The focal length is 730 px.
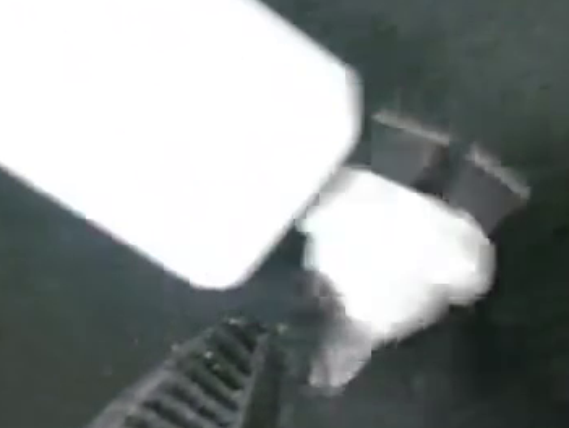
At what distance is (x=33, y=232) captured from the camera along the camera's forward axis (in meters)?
0.12

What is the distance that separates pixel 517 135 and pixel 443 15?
2.0cm

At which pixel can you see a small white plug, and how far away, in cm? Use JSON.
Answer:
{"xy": [396, 255], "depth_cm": 10.3}

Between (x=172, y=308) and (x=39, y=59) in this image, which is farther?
(x=172, y=308)

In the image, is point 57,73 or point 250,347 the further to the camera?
point 250,347

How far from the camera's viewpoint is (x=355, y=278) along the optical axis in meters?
0.11

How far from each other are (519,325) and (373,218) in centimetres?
3.3

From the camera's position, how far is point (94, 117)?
0.09 metres

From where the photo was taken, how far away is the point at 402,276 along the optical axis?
104mm

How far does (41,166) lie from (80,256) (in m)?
0.03

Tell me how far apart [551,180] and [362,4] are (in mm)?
37

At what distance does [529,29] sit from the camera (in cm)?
9.1

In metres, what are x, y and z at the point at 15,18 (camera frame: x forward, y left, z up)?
(0.086, 0.030, 0.022)

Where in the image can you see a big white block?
[114, 73]

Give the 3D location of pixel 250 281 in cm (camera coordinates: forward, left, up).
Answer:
(11.6, 0.5, -1.0)

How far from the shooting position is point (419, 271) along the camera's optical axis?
0.10 meters

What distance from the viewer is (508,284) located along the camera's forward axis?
111 millimetres

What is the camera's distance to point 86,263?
4.68 inches
